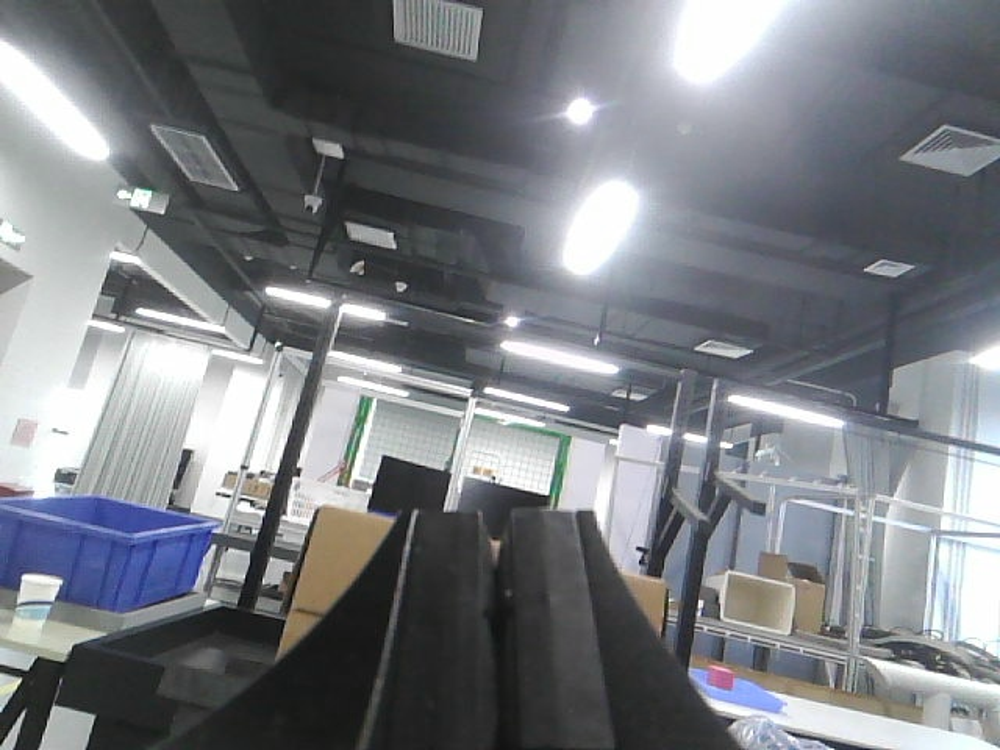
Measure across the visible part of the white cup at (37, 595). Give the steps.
Real span ≈ 7.8 cm
Edge pixels: (33, 620), (42, 574)
Apparent span = √((42 − 33)² + (620 − 574)²) = 47 px
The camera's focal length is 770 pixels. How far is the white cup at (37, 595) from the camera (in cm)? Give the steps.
Depth = focal length × real span / apparent span = 770 × 7.8 / 47 = 127.8 cm
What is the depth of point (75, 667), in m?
1.226
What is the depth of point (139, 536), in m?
1.461
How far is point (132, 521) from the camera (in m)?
1.830
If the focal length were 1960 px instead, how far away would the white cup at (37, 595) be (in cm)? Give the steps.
Depth = focal length × real span / apparent span = 1960 × 7.8 / 47 = 325.3 cm
